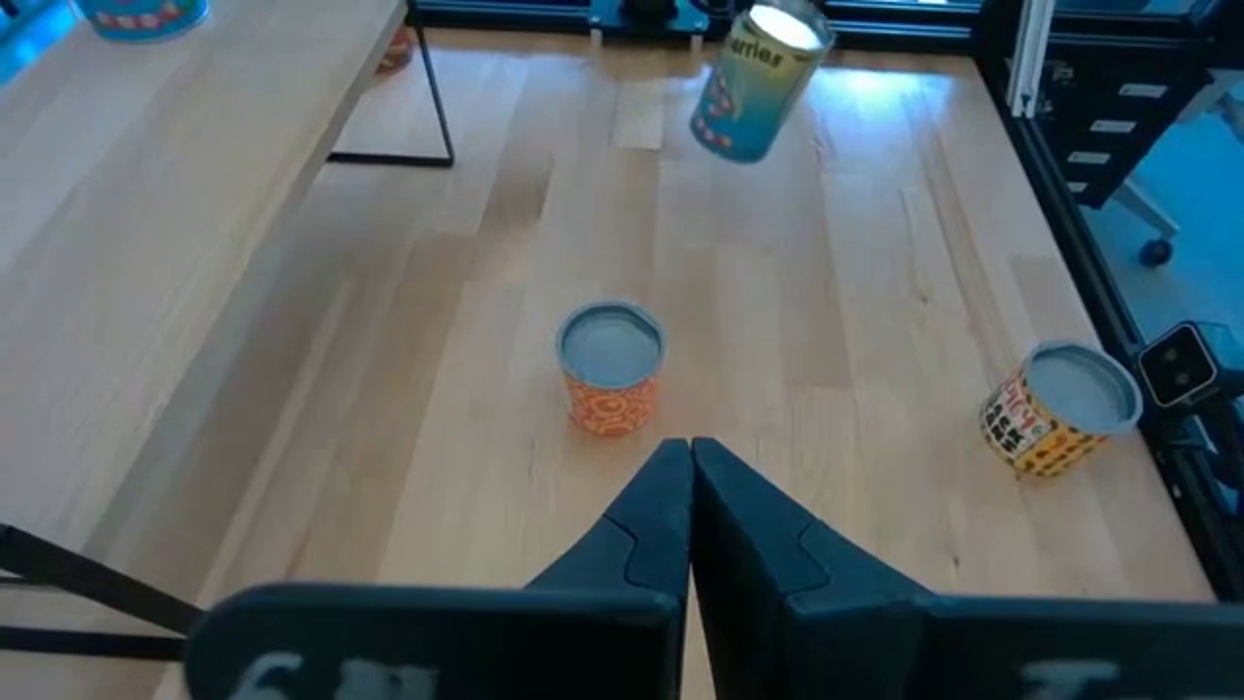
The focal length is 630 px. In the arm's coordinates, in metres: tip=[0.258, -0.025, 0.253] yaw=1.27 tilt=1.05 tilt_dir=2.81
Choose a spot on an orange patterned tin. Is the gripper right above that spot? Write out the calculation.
Orange patterned tin: at (611, 366)
Spot straight below the gripper: below the picture
Error right in the picture ≈ -0.010 m
Error up in the picture ≈ 0.181 m
Picture right, in the arm's axes = (cos(yaw), sin(yaw)) = (cos(1.27), sin(1.27)) = (0.296, 0.955)
Picture up, in the arm's axes = (-sin(yaw), cos(yaw)) = (-0.955, 0.296)
Move = error right * picture right + error up * picture up = -0.010 * (0.296, 0.955) + 0.181 * (-0.955, 0.296) = (-0.176, 0.044) m
Target = tip + move = (0.258, -0.025) + (-0.176, 0.044) = (0.082, 0.019) m
Distance to move = sqrt((-0.176)^2 + 0.044^2) = 0.181 m
Lined up (within 0.02 m)? 0.181 >= 0.02, so no
